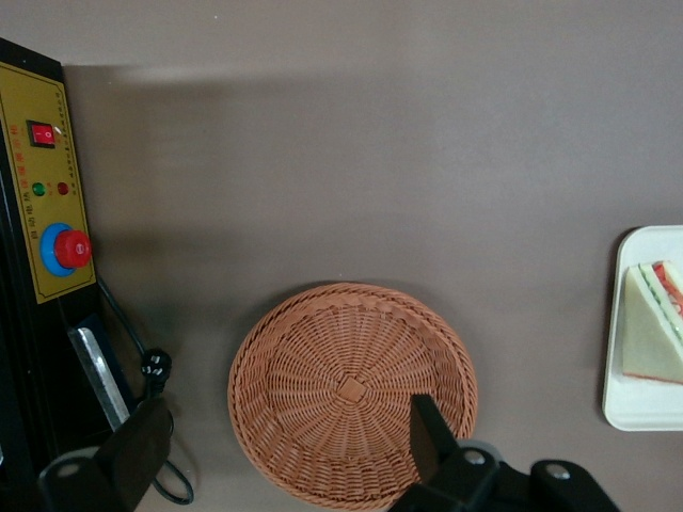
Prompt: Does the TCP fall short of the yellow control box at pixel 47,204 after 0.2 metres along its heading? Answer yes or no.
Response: yes

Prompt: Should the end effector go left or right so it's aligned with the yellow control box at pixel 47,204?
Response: left

